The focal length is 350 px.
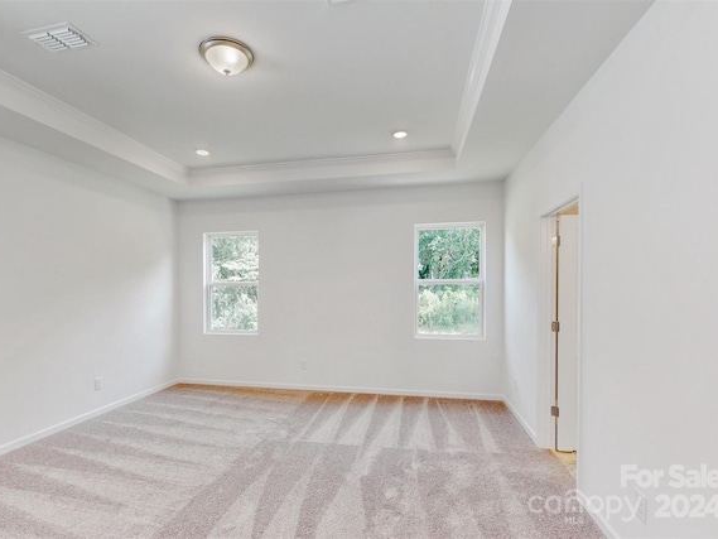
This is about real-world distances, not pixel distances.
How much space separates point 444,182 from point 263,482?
350 centimetres

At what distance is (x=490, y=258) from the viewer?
14.0 ft

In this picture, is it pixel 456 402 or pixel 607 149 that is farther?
pixel 456 402

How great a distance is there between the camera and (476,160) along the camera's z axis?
3507mm

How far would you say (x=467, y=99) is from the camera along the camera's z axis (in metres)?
2.63

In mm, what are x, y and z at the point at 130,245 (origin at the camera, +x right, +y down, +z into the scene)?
(-2710, -282, 4065)

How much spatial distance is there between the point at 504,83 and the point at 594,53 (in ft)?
1.48

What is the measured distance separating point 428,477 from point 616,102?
2546 mm

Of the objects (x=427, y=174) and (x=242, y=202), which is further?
(x=242, y=202)

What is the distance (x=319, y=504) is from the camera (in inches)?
85.2

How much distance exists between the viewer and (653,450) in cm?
160

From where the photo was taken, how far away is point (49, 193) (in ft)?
10.3

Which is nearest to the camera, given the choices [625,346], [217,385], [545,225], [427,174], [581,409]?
[625,346]

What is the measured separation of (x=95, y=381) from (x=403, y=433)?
10.5 ft

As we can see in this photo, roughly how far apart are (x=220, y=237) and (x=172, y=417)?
242cm

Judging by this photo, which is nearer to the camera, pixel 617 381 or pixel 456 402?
pixel 617 381

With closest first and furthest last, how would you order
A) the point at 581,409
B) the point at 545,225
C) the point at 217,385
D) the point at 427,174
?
the point at 581,409 → the point at 545,225 → the point at 427,174 → the point at 217,385

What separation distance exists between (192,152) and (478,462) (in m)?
3.93

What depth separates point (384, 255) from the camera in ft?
14.5

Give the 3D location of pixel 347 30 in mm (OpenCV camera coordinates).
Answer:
(-67, -1317, 1942)

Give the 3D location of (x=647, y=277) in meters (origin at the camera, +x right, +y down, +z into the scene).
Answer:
(1.29, 0.03, 1.62)

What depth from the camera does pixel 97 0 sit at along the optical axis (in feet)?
5.54

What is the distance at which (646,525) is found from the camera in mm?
1631
